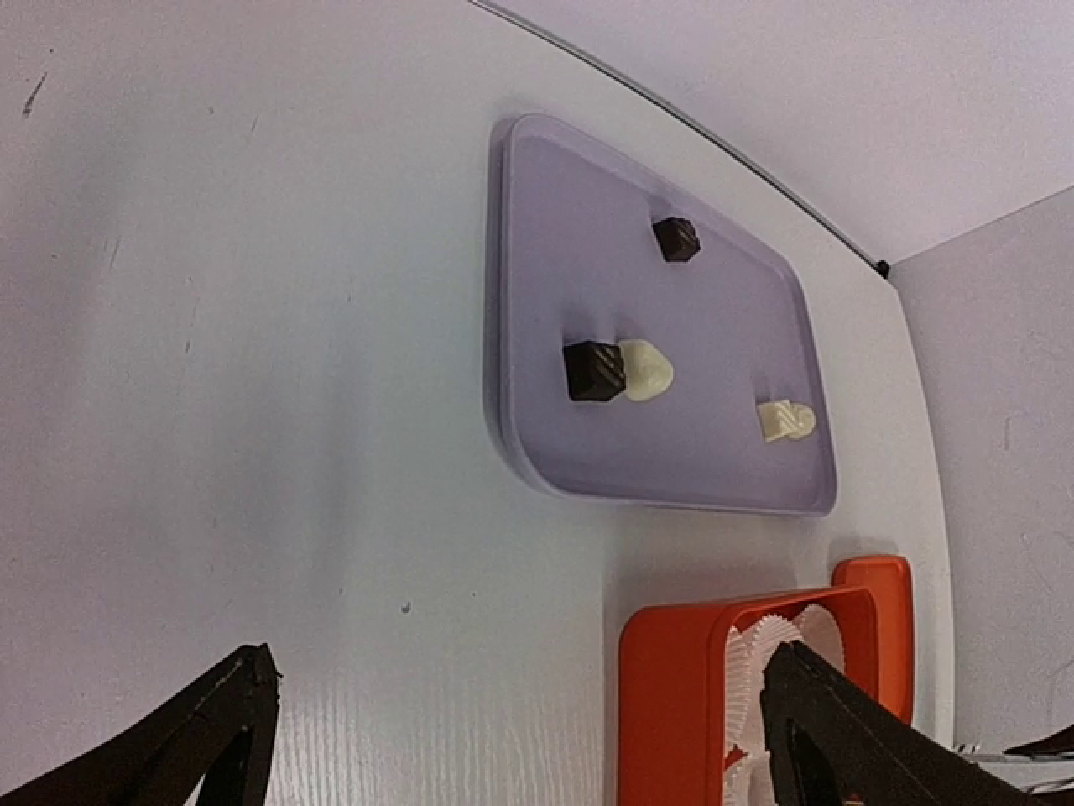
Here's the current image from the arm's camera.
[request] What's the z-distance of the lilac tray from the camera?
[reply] It's 30.4 centimeters away.
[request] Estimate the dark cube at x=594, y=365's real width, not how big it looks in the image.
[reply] roughly 2.9 centimeters
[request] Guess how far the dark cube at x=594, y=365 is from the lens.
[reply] Approximately 26.8 centimeters.
